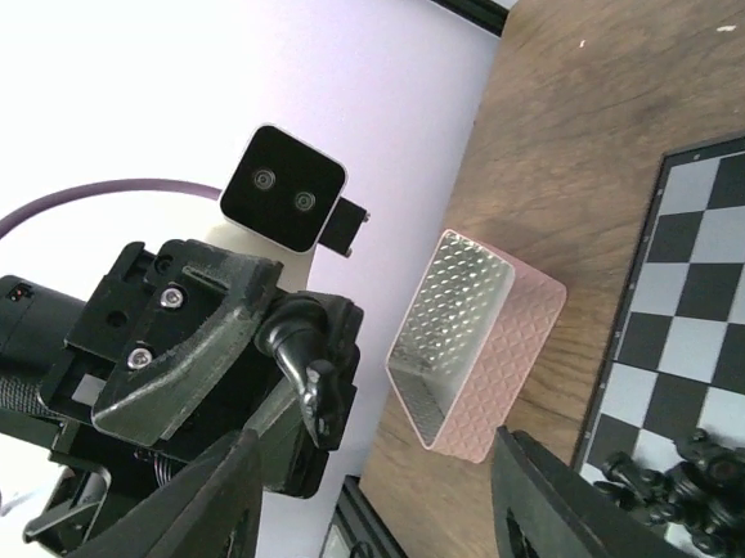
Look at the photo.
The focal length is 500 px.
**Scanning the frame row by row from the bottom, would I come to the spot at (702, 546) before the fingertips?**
yes

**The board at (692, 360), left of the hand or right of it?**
right

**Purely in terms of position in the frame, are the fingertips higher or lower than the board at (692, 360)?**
lower

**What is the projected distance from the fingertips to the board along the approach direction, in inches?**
5.8 inches

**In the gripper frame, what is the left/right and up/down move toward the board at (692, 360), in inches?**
right 6.5 inches, then down 3.0 inches

